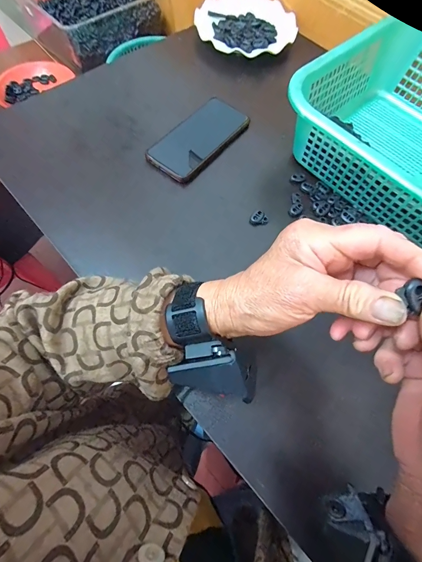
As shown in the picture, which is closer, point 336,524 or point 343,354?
point 336,524

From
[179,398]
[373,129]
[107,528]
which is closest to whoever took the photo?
[107,528]

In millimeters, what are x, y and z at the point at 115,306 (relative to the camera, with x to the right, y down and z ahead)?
(-84, 22, 255)

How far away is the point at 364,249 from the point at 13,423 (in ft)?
0.837

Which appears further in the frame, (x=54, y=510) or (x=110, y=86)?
(x=110, y=86)

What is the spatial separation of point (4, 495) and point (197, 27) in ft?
2.159

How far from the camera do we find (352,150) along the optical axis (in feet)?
1.063

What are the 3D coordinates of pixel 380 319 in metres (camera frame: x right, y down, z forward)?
(0.099, 0.023, 0.171)

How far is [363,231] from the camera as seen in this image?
0.177 metres

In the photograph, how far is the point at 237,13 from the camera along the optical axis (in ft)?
1.753

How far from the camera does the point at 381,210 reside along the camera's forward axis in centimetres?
35.3

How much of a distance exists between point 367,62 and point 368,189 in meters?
0.226

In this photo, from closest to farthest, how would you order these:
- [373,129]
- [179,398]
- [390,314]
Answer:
[390,314] → [179,398] → [373,129]

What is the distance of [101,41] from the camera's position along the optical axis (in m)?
0.734

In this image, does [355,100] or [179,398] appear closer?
[179,398]

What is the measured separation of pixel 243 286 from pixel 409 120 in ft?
1.551

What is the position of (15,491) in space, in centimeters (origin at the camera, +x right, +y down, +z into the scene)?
(-10.9, 11.8, 16.5)

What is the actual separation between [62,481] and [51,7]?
1.038m

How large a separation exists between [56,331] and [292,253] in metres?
0.215

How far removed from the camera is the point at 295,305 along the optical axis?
0.600 ft

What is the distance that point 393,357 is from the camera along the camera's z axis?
0.202 meters

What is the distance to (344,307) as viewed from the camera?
17.9cm

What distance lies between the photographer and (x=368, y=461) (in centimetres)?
26.9
